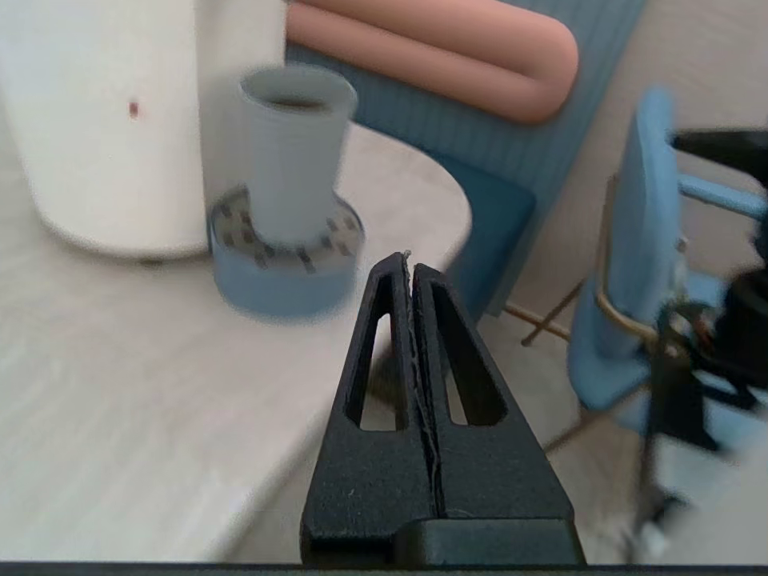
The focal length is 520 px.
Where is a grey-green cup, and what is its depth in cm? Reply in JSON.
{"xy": [298, 97], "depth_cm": 37.7}
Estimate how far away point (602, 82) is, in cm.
112.1
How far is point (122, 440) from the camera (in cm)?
31.1
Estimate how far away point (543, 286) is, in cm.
148.6
